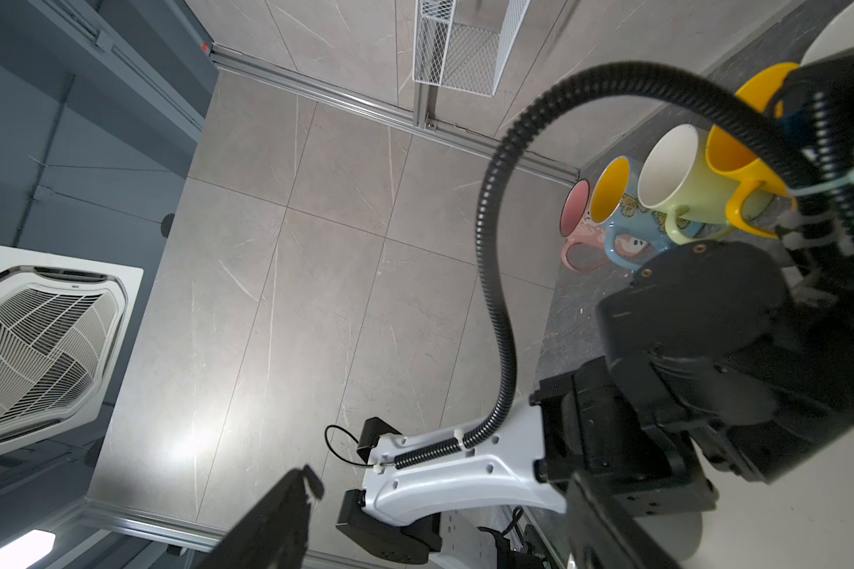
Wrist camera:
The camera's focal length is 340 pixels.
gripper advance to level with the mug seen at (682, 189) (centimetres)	28
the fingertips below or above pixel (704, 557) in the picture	above
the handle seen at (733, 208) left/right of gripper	right
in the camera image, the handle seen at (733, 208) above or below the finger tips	above
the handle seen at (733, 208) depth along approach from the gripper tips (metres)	0.23
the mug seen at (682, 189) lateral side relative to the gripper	right
